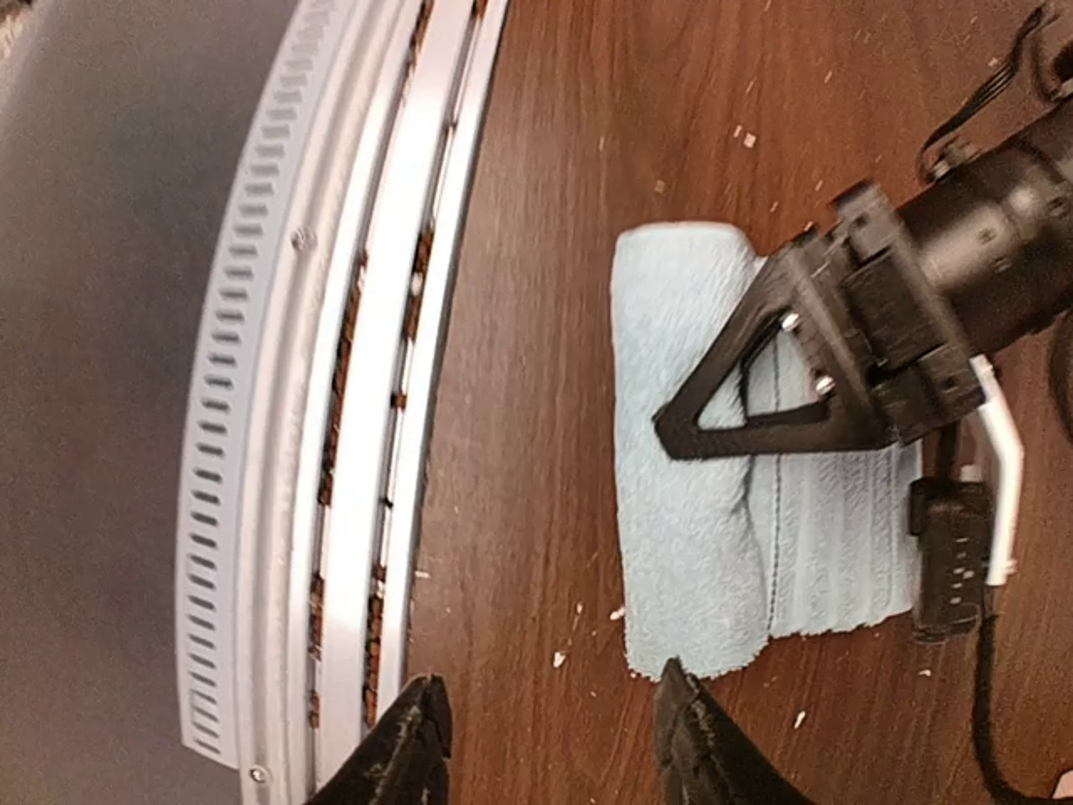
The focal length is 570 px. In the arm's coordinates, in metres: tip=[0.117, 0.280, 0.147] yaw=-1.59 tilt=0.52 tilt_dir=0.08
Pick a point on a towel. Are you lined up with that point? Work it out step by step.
Towel: at (746, 552)
Where the gripper would land: (571, 567)
Error right in the picture: about 0.067 m
Error up in the picture: about 0.008 m
Picture right, in the arm's axes = (cos(yaw), sin(yaw)) = (cos(-1.59), sin(-1.59)) = (-0.019, -1.000)
Picture up, in the arm's axes = (-sin(yaw), cos(yaw)) = (1.000, -0.019)
Move = error right * picture right + error up * picture up = 0.067 * (-0.019, -1.000) + 0.008 * (1.000, -0.019) = (0.007, -0.067) m
Target = tip + move = (0.117, 0.280) + (0.007, -0.067) = (0.124, 0.213) m
Length of the move = sqrt(0.007^2 + (-0.067)^2) = 0.067 m
Lined up (within 0.02 m)? 0.067 >= 0.02, so no
